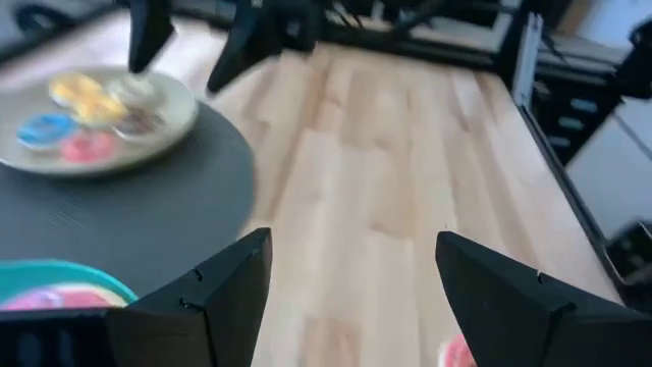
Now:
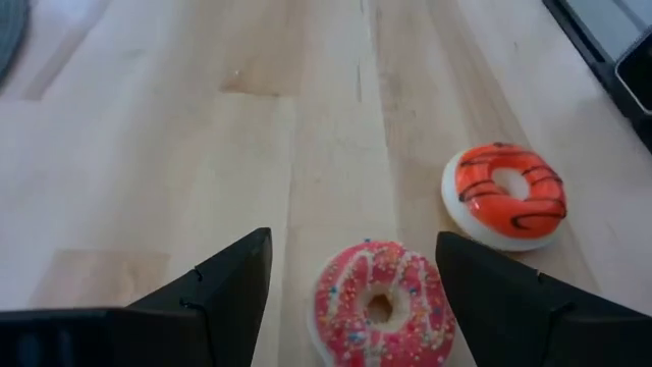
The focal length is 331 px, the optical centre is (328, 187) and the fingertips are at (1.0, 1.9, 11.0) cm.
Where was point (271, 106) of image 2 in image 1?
[399, 245]
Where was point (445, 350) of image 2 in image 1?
out of view
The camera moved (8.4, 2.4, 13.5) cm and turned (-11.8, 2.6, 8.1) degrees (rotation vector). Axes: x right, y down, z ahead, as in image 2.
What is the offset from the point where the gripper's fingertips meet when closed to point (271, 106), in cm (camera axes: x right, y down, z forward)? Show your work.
Same point in image 1: (399, 245)
Lens distortion: small
Without the rotation = (399, 245) rotated by (11.8, -2.6, -8.1) degrees = (385, 167)
Parallax in x = 385 - 271 = 114 px
Pixels from centre = 385 - 328 = 57 px
Depth = (focal length * move right - pixels from centre * move ahead) / parallax = (331 * 8.4 - 57 * 13.5) / 114 = (2780.4 - 769.5) / 114 = 2010.9 / 114 = 17.6 cm
Right of the camera = (x - centre x) * depth / focal length = (271 - 328) * 17.6 / 331 = -3.0 cm
Down from the camera = (y - centre y) * depth / focal length = (106 - 187) * 17.6 / 331 = -4.3 cm
From the fingertips = (right, down, depth) - fingertips = (-3.0, -4.3, 17.6) - (1.0, 1.9, 11.0) = (-4.0, -6.2, 6.6) cm
Between the fingers? no
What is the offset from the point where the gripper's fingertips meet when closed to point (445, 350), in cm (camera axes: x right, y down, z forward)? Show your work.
Same point in image 1: out of view, so can't triangulate
Estimated depth ~ 9.8 cm
Right of the camera = (x - centre x) * depth / focal length = (445 - 328) * 9.8 / 331 = 3.5 cm
Down from the camera = (y - centre y) * depth / focal length = (350 - 187) * 9.8 / 331 = 4.8 cm
From the fingertips = (right, down, depth) - fingertips = (3.5, 4.8, 9.8) - (1.0, 1.9, 11.0) = (2.5, 2.9, -1.2) cm
Between the fingers? no
